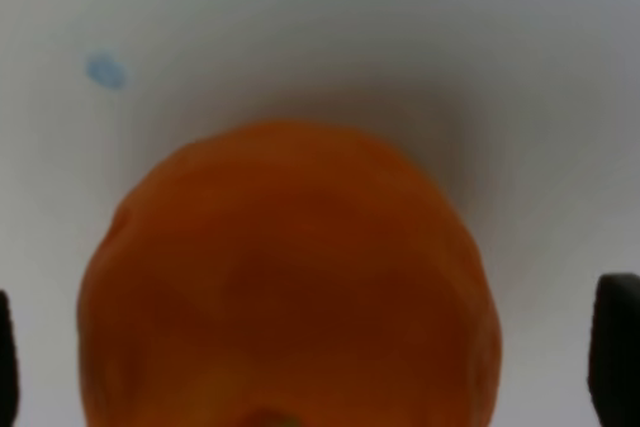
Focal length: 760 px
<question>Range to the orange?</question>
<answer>4.3 inches</answer>
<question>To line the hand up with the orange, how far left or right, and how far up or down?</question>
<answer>0.1 inches to the left, then 0.5 inches up</answer>
